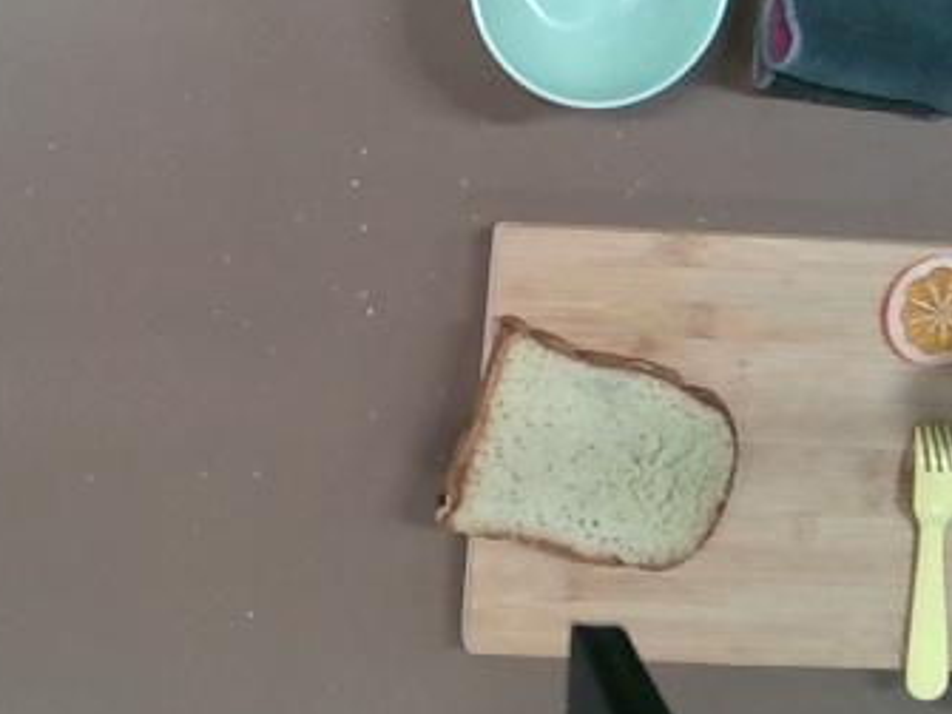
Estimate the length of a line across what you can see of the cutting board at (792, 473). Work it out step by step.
Physical size ≈ 23.8 cm
Edges: (784, 663), (802, 239)
Size in pixels = √((802 - 784)² + (663 - 239)²) = 424 px
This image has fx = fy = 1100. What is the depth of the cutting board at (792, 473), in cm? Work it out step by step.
Distance = focal length · physical size / size in pixels = 1100 · 23.8 / 424 = 61.7 cm
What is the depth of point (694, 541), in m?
0.575
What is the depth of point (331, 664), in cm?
62.0
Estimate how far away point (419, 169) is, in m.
0.573
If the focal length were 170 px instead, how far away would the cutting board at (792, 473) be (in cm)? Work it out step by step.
Distance = focal length · physical size / size in pixels = 170 · 23.8 / 424 = 9.5 cm
